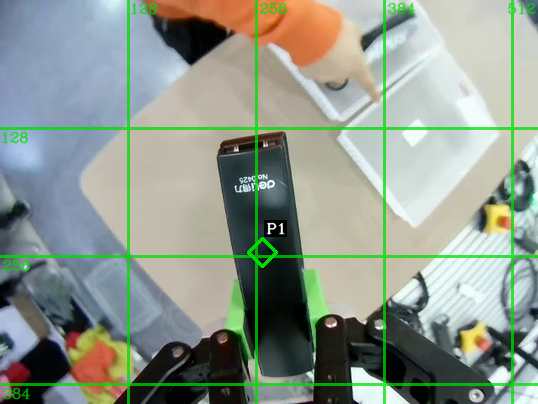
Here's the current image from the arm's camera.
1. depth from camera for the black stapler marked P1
Measured from the camera, the black stapler marked P1 is 0.117 m away.
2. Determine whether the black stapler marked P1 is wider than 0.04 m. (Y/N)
N
